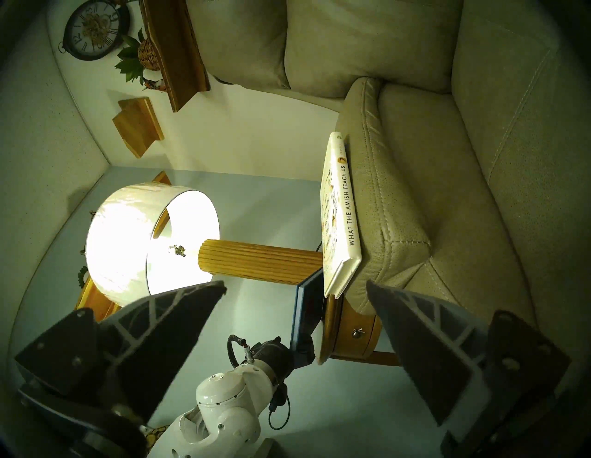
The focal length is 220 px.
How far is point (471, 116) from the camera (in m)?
0.281
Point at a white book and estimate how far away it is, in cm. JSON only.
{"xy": [341, 208], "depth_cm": 23.1}
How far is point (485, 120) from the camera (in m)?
0.228
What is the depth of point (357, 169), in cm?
24.9
